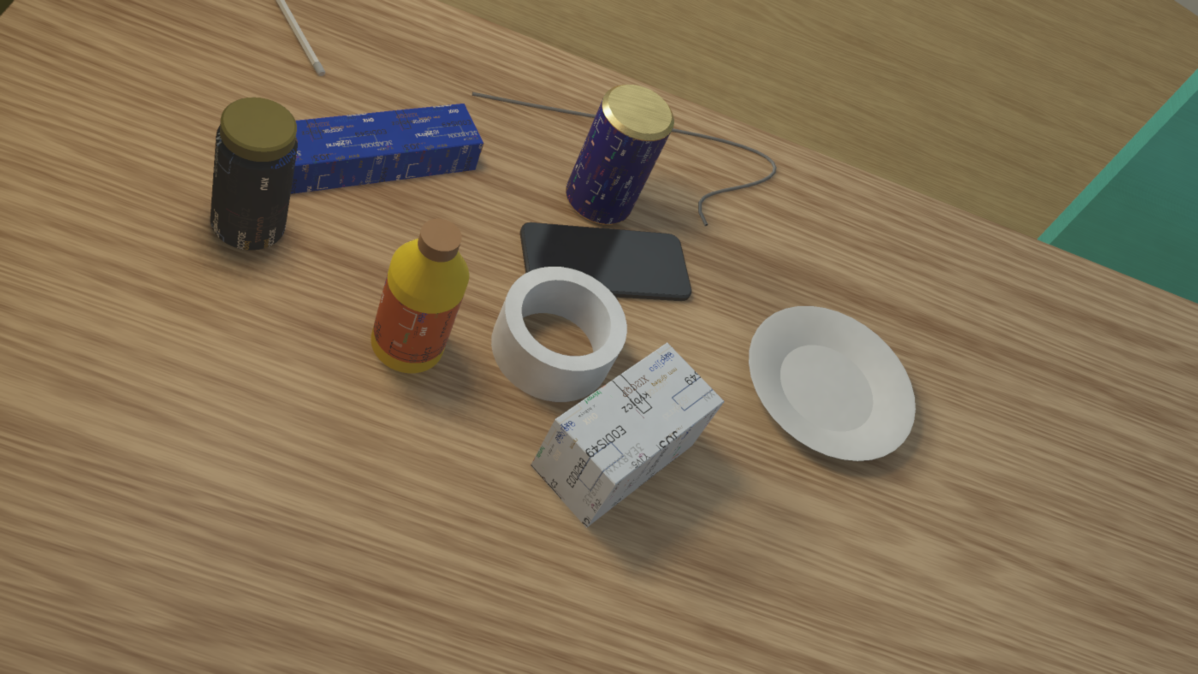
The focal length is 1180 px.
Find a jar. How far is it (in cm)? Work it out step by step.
Location: (252, 173)
Edge pixels: (213, 170), (293, 176)
Apparent size = √((293 − 213)² + (176 − 170)²) = 80 px
Physical size ≈ 5.9 cm
Distance from the camera = focal length × physical size ÷ apparent size = 1180 × 5.9 ÷ 80 = 87.0 cm
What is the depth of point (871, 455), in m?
1.022
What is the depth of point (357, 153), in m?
1.011
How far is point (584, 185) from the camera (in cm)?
107.1
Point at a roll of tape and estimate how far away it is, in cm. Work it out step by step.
Location: (568, 304)
Edge pixels: (528, 393), (587, 275)
Apparent size = √((587 − 528)² + (393 − 275)²) = 132 px
Physical size ≈ 11.3 cm
Distance from the camera = focal length × physical size ÷ apparent size = 1180 × 11.3 ÷ 132 = 101.0 cm
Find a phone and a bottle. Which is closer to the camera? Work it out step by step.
Phone: at (612, 258), depth ≈ 107.1 cm
Bottle: at (420, 298), depth ≈ 86.9 cm
Comparison: 86.9 < 107.1
Closer to the camera: bottle
